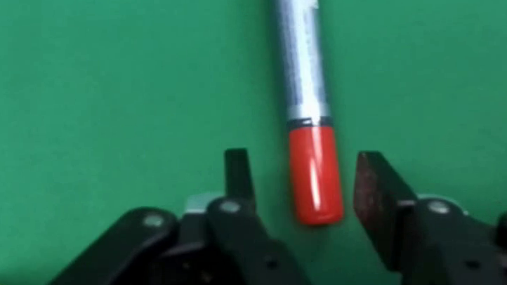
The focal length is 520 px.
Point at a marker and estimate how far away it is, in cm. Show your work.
Pixel: (314, 178)
Edges: (283, 70), (321, 65)
Size in pixels = √((321 − 283)² + (70 − 65)²) = 38 px
Actual size ≈ 1.6 cm
Distance from the camera = focal length × actual size / size in pixels = 520 × 1.6 / 38 = 21.9 cm
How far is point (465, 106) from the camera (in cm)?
21.3
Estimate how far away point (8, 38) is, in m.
0.241
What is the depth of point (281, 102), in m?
0.221
